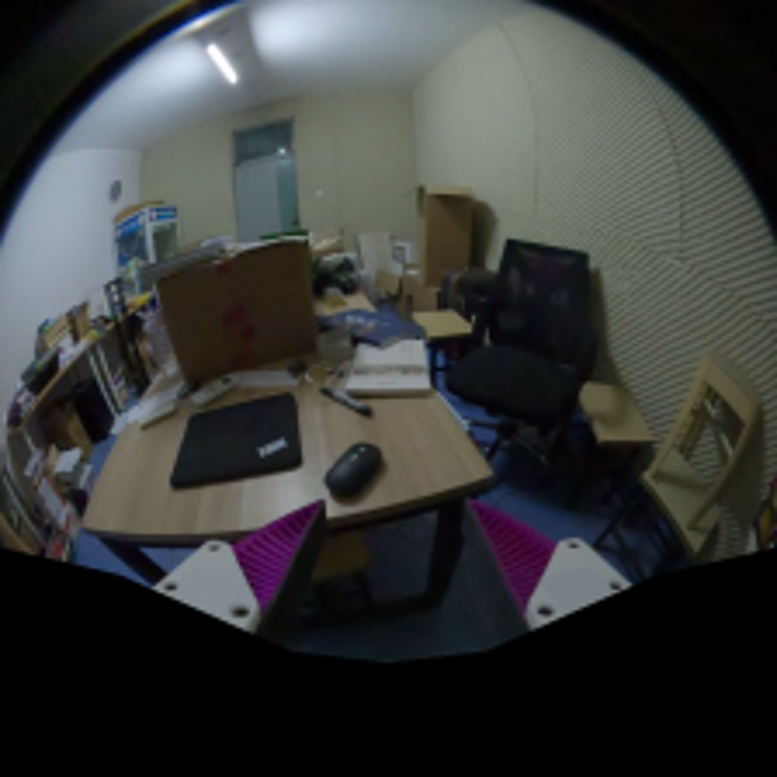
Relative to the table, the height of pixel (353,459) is 3.4 cm.
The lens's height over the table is 34.8 cm.
